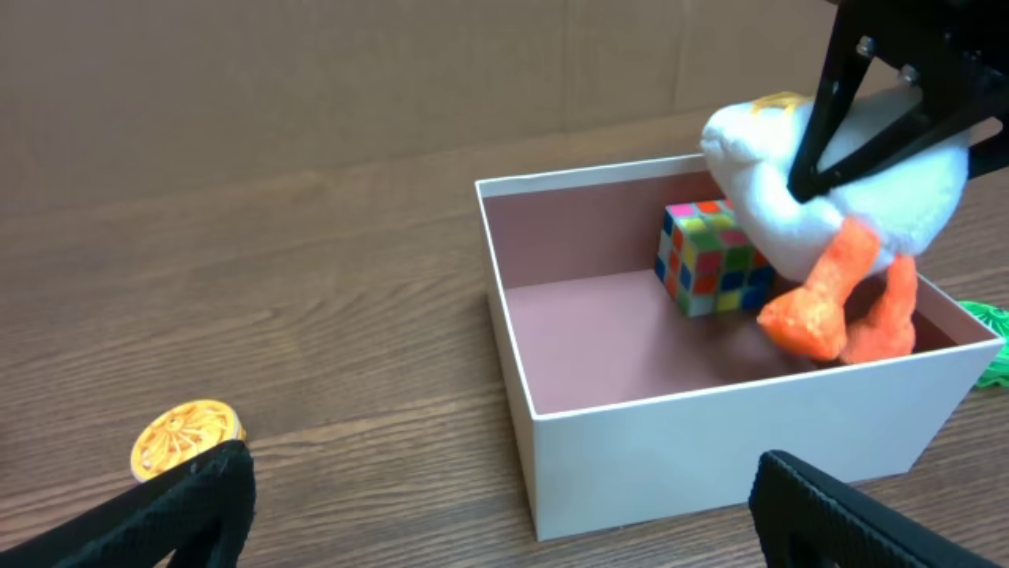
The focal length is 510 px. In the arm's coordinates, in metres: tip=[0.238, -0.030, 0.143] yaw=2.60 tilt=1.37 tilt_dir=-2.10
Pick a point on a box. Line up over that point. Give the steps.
Box: at (710, 450)
Going straight down, the gripper lands: below the image
Error right in the image ≈ 0.079 m
Error up in the image ≈ 0.067 m
Image right, in the arm's axes = (cos(yaw), sin(yaw)) = (cos(2.60), sin(2.60)) = (-0.857, 0.516)
Image up, in the arm's axes = (-sin(yaw), cos(yaw)) = (-0.516, -0.857)
Move = error right · image right + error up · image up = 0.079 · (-0.857, 0.516) + 0.067 · (-0.516, -0.857) = (-0.102, -0.017) m
New position = tip + move = (0.238, -0.030) + (-0.102, -0.017) = (0.136, -0.047) m
Length of the move = √((-0.102)² + (-0.017)²) = 0.103 m
Lined up before the move (within 0.02 m)? 0.103 ≥ 0.02, so no
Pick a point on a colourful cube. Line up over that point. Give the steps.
Colourful cube: at (713, 261)
Going straight down, the gripper lands: below the image
Error right in the image ≈ 0.126 m
Error up in the image ≈ 0.209 m
Image right, in the arm's axes = (cos(yaw), sin(yaw)) = (cos(2.60), sin(2.60)) = (-0.857, 0.516)
Image up, in the arm's axes = (-sin(yaw), cos(yaw)) = (-0.516, -0.857)
Move = error right · image right + error up · image up = 0.126 · (-0.857, 0.516) + 0.209 · (-0.516, -0.857) = (-0.216, -0.114) m
New position = tip + move = (0.238, -0.030) + (-0.216, -0.114) = (0.022, -0.144) m
Length of the move = √((-0.216)² + (-0.114)²) = 0.244 m
Lined up before the move (within 0.02 m)? 0.244 ≥ 0.02, so no
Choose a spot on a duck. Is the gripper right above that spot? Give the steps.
Duck: at (836, 190)
Going straight down, the gripper lands: below the image
Error right in the image ≈ 0.133 m
Error up in the image ≈ 0.129 m
Image right, in the arm's axes = (cos(yaw), sin(yaw)) = (cos(2.60), sin(2.60)) = (-0.857, 0.516)
Image up, in the arm's axes = (-sin(yaw), cos(yaw)) = (-0.516, -0.857)
Move = error right · image right + error up · image up = 0.133 · (-0.857, 0.516) + 0.129 · (-0.516, -0.857) = (-0.181, -0.042) m
New position = tip + move = (0.238, -0.030) + (-0.181, -0.042) = (0.057, -0.072) m
Length of the move = √((-0.181)² + (-0.042)²) = 0.186 m
Lined up (within 0.02 m)? 0.186 ≥ 0.02, so no
